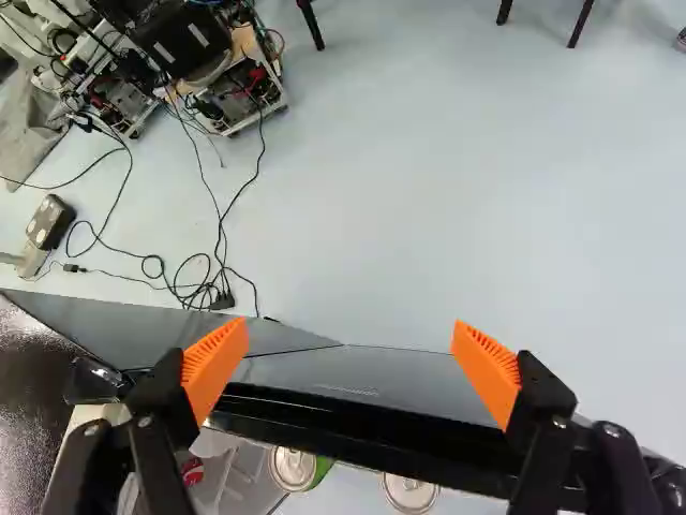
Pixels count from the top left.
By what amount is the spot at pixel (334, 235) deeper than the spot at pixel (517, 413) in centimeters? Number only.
104

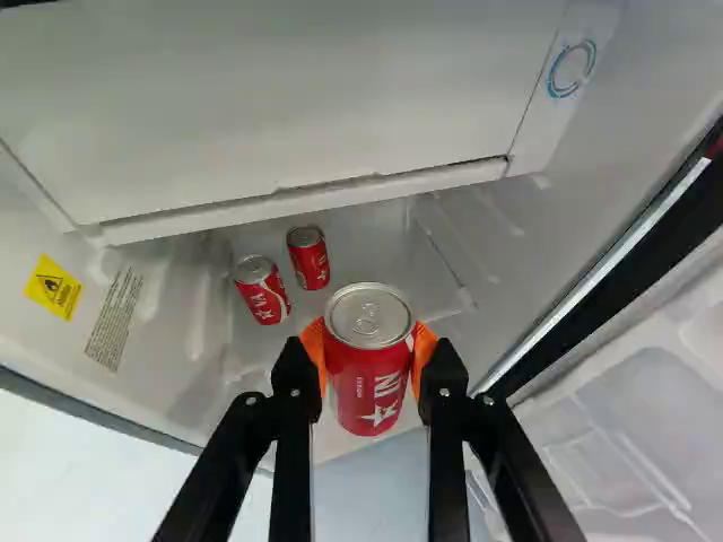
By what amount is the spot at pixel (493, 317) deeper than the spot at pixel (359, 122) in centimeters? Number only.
24

